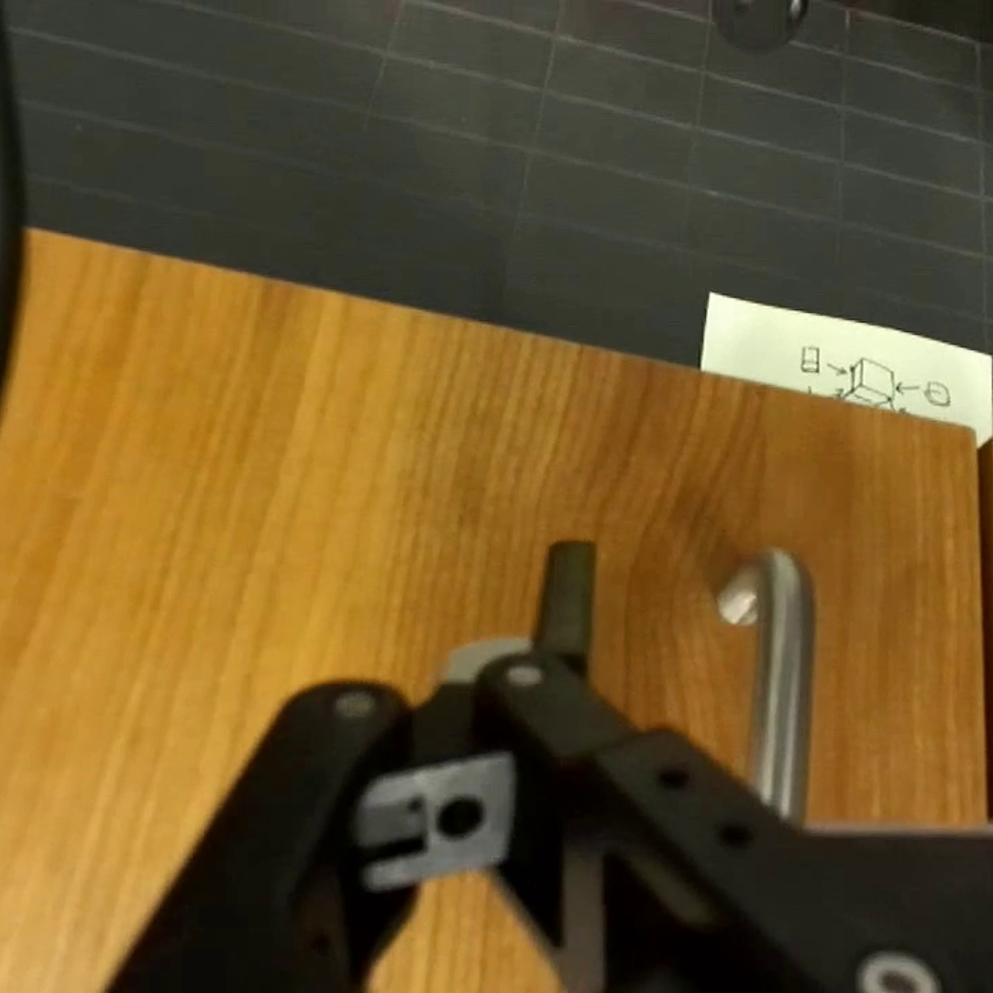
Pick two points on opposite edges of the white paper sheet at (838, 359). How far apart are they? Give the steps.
Physical size ≈ 18.4 cm
Edge pixels: (706, 323), (992, 402)
Apparent size = sqrt((992 - 706)^2 + (402 - 323)^2) = 297 px
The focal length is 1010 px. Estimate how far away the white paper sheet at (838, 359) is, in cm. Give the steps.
Depth = focal length * physical size / apparent size = 1010 * 18.4 / 297 = 62.6 cm
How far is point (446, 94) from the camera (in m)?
0.62
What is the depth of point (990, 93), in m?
0.72
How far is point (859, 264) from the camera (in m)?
0.64
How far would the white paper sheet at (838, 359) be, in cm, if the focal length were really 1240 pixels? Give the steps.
Depth = focal length * physical size / apparent size = 1240 * 18.4 / 297 = 76.8 cm
